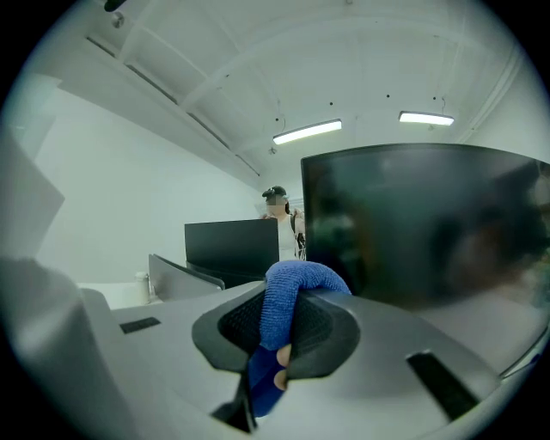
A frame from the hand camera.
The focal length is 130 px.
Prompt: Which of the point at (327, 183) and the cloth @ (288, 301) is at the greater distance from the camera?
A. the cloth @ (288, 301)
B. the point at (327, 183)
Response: B

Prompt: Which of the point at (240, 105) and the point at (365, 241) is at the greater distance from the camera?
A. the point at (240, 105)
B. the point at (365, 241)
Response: A

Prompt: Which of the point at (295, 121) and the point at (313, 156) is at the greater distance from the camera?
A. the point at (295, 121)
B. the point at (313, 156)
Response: A

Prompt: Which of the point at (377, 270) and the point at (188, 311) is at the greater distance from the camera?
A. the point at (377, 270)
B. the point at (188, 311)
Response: A

